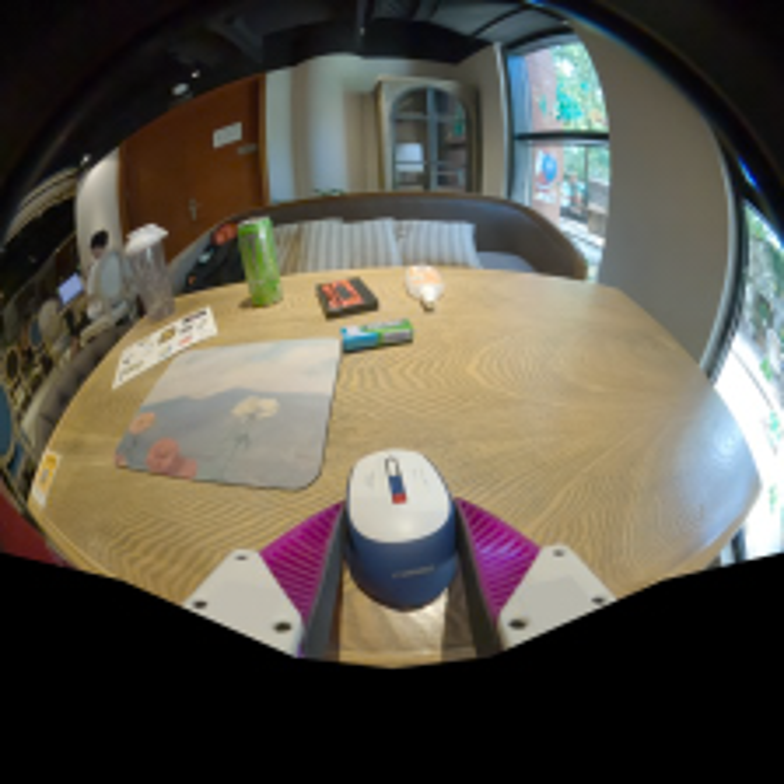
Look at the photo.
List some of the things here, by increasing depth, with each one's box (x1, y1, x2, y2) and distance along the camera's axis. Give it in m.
floral mouse pad: [116, 340, 340, 490]; 0.280 m
green and blue box: [340, 318, 413, 354]; 0.354 m
green can: [238, 217, 284, 308]; 0.416 m
white sticker sheet: [112, 304, 217, 388]; 0.451 m
black and red box: [315, 276, 378, 318]; 0.453 m
striped pillow: [396, 220, 483, 270]; 1.179 m
striped pillow: [298, 217, 402, 273]; 1.185 m
striped pillow: [273, 217, 343, 276]; 1.288 m
gray sofa: [168, 192, 588, 294]; 1.291 m

